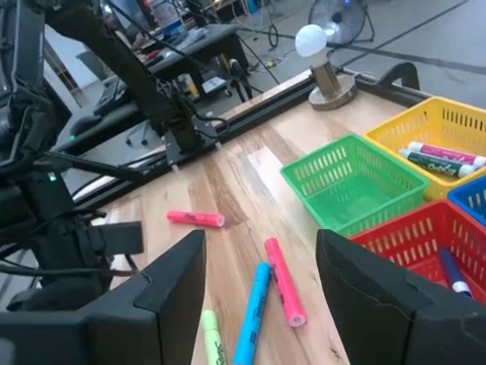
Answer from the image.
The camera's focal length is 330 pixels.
Where would you grab the green basket seen at (355, 187), its left or right side, to pull it in toward the middle of the image? Left.
If you faced the camera, which of your ears, left or right, would be farther from the yellow basket seen at (443, 123)? Right.
Would you agree or disagree that, from the camera's view, the magenta marker seen at (441, 152) is not on the gripper's left? Agree.
